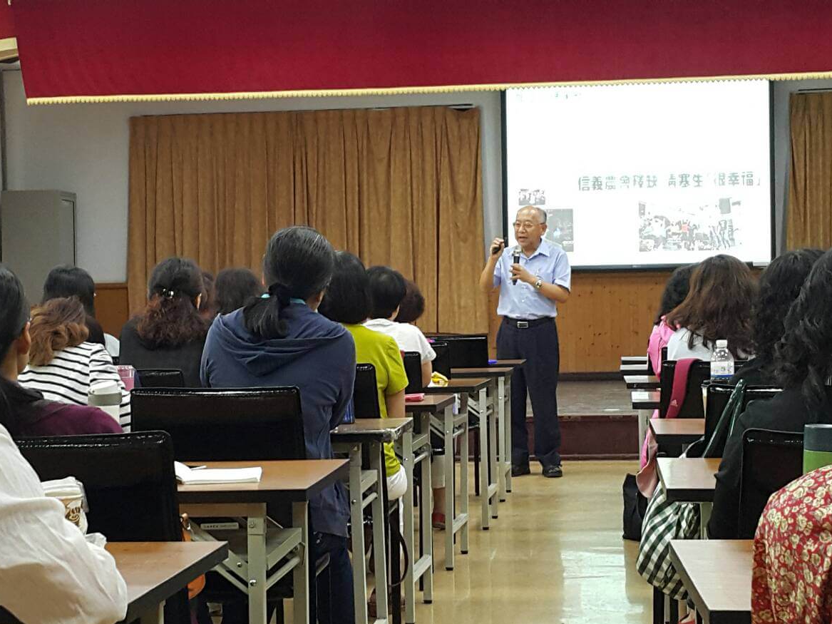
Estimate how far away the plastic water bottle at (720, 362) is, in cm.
383.6
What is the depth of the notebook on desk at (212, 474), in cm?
246.5
